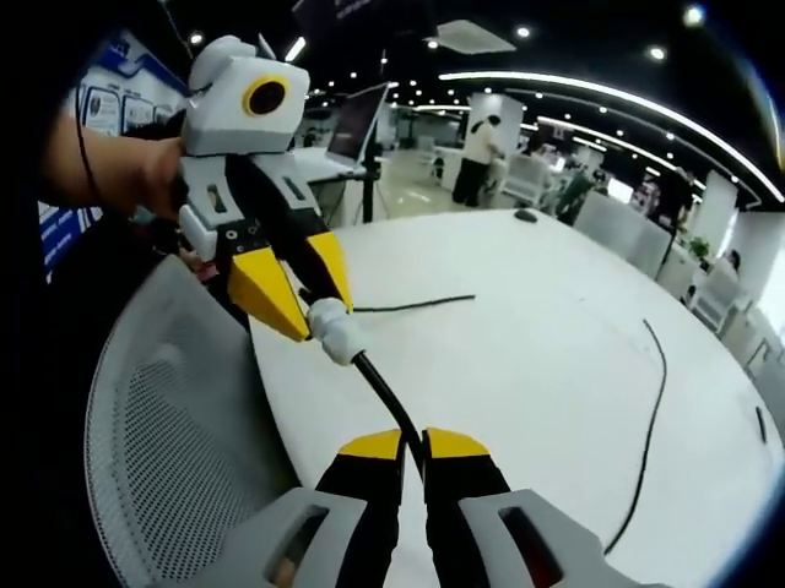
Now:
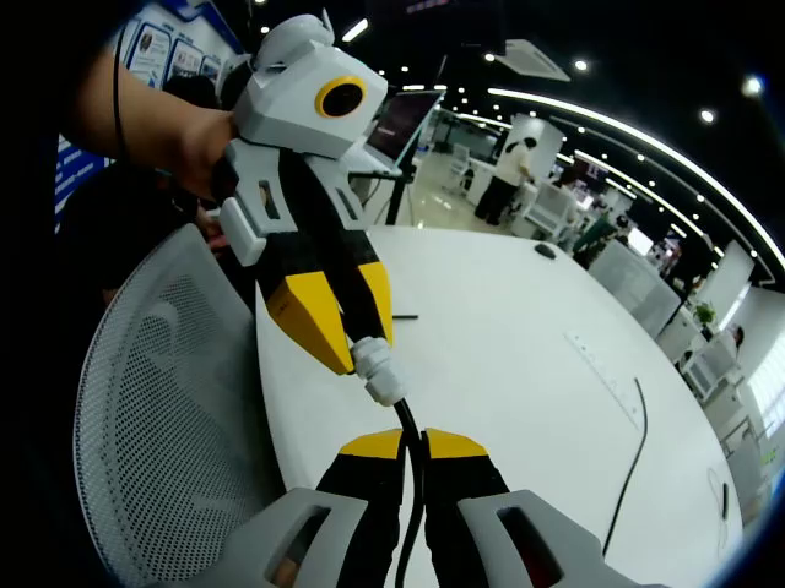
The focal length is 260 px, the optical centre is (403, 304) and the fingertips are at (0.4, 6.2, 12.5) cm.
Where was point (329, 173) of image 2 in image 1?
[274, 166]
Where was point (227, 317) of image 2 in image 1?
[223, 338]
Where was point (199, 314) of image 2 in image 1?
[194, 338]
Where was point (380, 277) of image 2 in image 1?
[331, 245]
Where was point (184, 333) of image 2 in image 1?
[183, 358]
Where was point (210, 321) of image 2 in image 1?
[206, 344]
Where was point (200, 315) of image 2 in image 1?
[195, 339]
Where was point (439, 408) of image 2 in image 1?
[444, 388]
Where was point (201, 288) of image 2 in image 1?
[193, 315]
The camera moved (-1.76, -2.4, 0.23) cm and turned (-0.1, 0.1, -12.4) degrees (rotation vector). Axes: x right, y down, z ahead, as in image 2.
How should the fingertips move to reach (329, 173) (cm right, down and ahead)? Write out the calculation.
Same point in image 1: (274, 166)
Lens distortion: too large to triangulate
Estimated depth ≈ 13.3 cm
Right of the camera ≈ -4.3 cm
Down from the camera ≈ -7.6 cm
Offset = (right, down, depth) - fingertips = (-4.3, -7.6, 13.3) - (0.4, 6.2, 12.5) = (-4.7, -13.8, 0.8) cm
Would closing now pinch that exact spot? no
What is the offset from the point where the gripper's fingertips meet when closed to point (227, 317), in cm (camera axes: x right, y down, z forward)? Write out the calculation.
Same point in image 1: (223, 338)
Lens distortion: too large to triangulate
Estimated depth ≈ 26.8 cm
Right of the camera ≈ -21.9 cm
Down from the camera ≈ 1.7 cm
Offset = (right, down, depth) - fingertips = (-21.9, 1.7, 26.8) - (0.4, 6.2, 12.5) = (-22.3, -4.5, 14.3) cm
Would closing now pinch that exact spot? no
